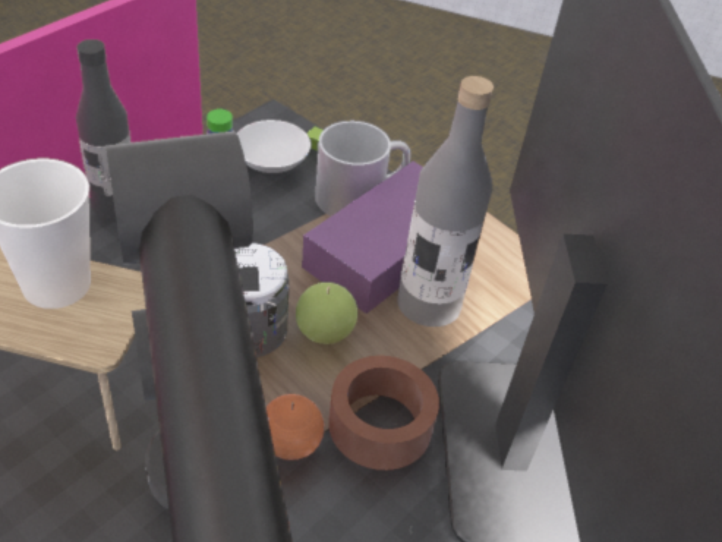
does the camera sit more than 110cm from the monitor @ (653, 334)
Answer: No
Find the depth of the cup @ (44, 248).
Answer: 71.2cm from the camera.
How much farther than point (158, 153) is the bottle @ (98, 125) from the camera?
Answer: The gap is 46.7cm.
